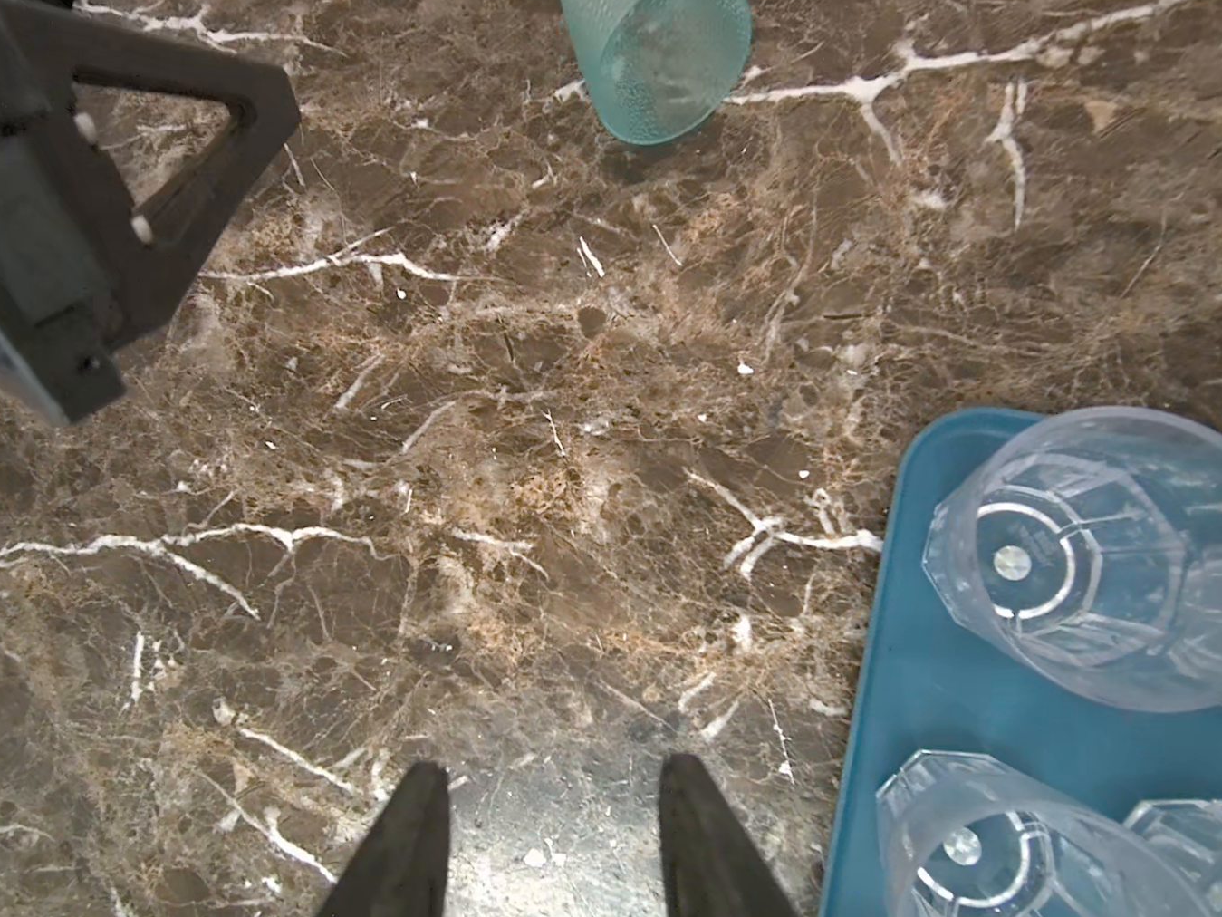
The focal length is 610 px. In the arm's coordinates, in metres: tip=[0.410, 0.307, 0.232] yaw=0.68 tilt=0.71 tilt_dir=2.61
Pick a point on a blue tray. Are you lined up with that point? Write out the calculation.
Blue tray: at (946, 695)
Going straight down, the gripper lands at: (681, 643)
Gap right in the picture ≈ 0.113 m
Gap up in the picture ≈ -0.015 m
Picture right, in the arm's axes = (cos(yaw), sin(yaw)) = (cos(0.68), sin(0.68)) = (0.778, 0.629)
Picture up, in the arm's axes = (-sin(yaw), cos(yaw)) = (-0.629, 0.778)
Move = gap right × picture right + gap up × picture up = 0.113 × (0.778, 0.629) + (-0.015) × (-0.629, 0.778) = (0.097, 0.059) m
Goal = tip + move = (0.410, 0.307) + (0.097, 0.059) = (0.507, 0.366) m
Distance to move = √(0.097² + 0.059²) = 0.114 m
Lined up (within 0.02 m)? 0.114 ≥ 0.02, so no
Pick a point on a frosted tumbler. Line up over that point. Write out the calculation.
Frosted tumbler: at (1114, 552)
Going straight down, the gripper lands at: (681, 643)
Gap right in the picture ≈ 0.171 m
Gap up in the picture ≈ 0.042 m
Picture right, in the arm's axes = (cos(yaw), sin(yaw)) = (cos(0.68), sin(0.68)) = (0.778, 0.629)
Picture up, in the arm's axes = (-sin(yaw), cos(yaw)) = (-0.629, 0.778)
Move = gap right × picture right + gap up × picture up = 0.171 × (0.778, 0.629) + 0.042 × (-0.629, 0.778) = (0.107, 0.140) m
Goal = tip + move = (0.410, 0.307) + (0.107, 0.140) = (0.517, 0.447) m
Distance to move = √(0.107² + 0.140²) = 0.176 m
Already lined up (within 0.02 m)? 0.176 ≥ 0.02, so no
